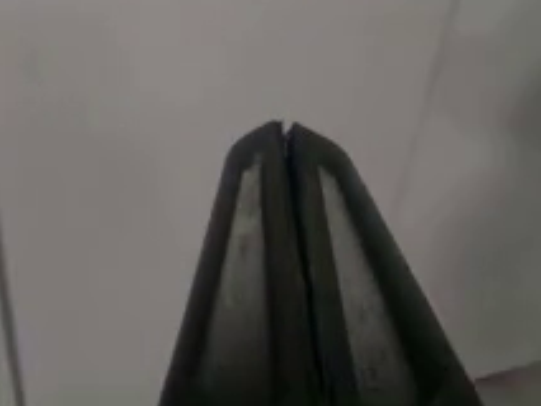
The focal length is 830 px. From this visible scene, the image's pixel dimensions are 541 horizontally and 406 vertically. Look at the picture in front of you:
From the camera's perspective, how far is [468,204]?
0.512m

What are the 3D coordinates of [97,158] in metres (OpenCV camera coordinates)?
(-0.081, -0.021, 0.379)

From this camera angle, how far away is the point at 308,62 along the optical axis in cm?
39.7

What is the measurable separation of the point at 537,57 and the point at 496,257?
0.553 feet

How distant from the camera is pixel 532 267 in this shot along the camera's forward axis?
0.601m

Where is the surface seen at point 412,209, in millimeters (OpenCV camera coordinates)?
(82, 3, 493)

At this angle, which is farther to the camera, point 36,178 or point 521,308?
point 521,308

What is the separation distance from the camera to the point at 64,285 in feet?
1.382

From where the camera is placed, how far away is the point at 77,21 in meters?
0.330

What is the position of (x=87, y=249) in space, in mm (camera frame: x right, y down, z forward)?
(-93, 23, 413)

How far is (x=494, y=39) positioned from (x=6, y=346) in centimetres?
29.8

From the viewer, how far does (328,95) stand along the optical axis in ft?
1.356

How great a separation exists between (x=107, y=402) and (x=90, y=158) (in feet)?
0.637

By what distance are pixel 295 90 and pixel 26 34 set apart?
13.7 cm

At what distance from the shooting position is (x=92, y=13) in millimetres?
331

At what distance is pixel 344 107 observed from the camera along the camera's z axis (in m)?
0.422

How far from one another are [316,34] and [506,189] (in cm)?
19.3

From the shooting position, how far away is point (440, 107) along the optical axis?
1.466ft

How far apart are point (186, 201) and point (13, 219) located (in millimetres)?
89
